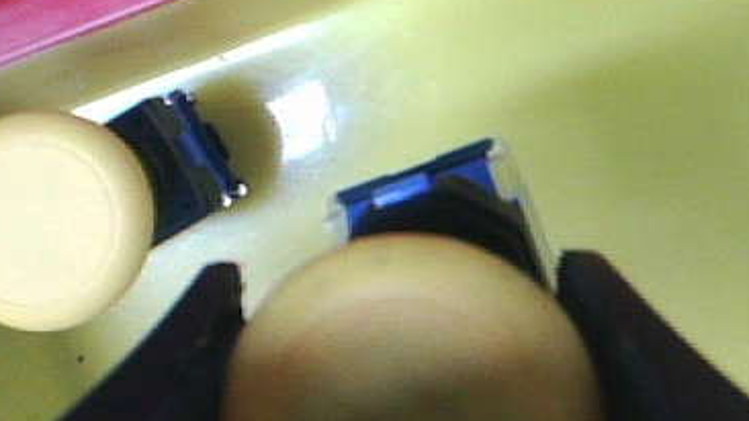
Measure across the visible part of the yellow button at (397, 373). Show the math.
Actual size ≈ 3.3 cm
Endpoints: (230, 373), (592, 373)
Size in the image = 592 − 230 = 362 px
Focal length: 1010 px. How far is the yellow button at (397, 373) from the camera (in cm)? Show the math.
Depth = focal length × actual size ÷ size in the image = 1010 × 3.3 ÷ 362 = 9.2 cm
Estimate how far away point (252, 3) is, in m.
0.238
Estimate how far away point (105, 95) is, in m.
0.252
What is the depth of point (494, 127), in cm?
25.1
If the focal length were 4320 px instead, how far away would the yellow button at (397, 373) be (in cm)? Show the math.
Depth = focal length × actual size ÷ size in the image = 4320 × 3.3 ÷ 362 = 39.4 cm
